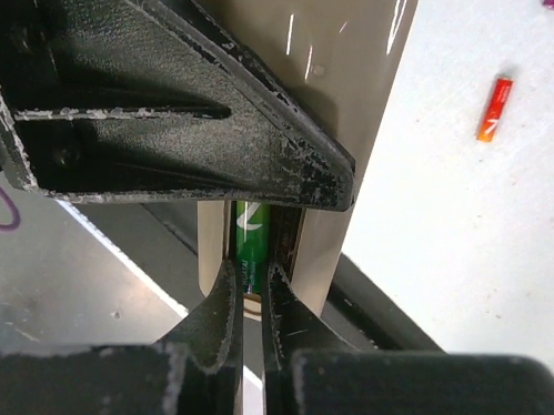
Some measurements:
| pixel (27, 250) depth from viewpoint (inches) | 18 |
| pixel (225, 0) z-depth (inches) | 4 |
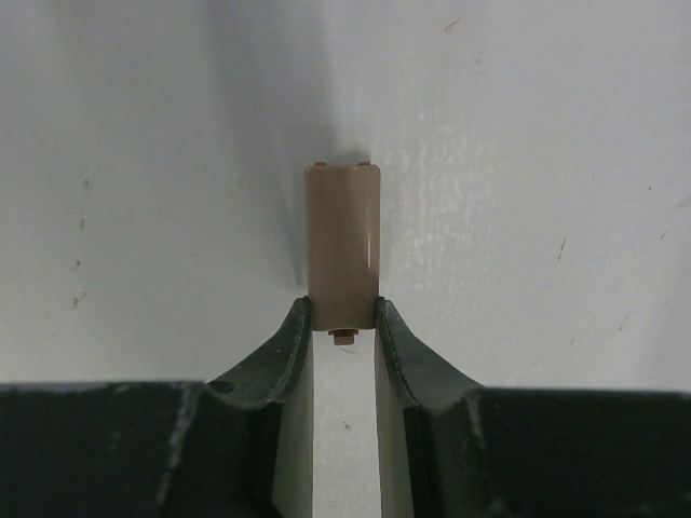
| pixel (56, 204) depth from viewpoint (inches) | 5 |
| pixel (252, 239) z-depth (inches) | 6 |
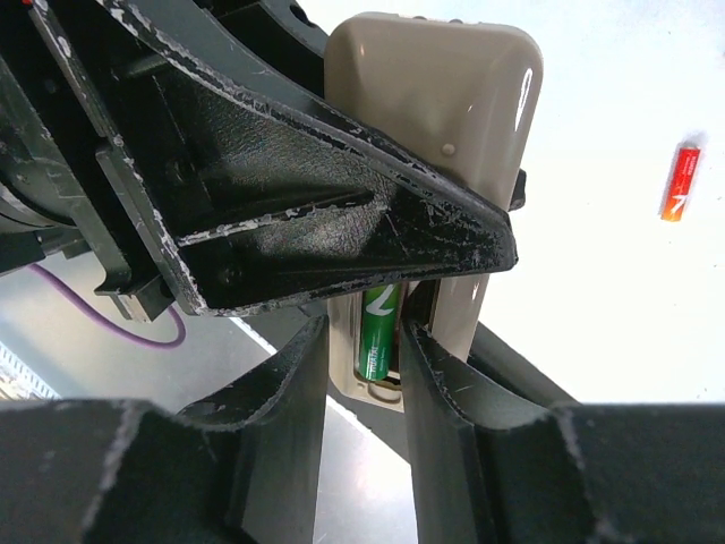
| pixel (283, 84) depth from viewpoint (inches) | 4 |
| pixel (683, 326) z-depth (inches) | 12 |
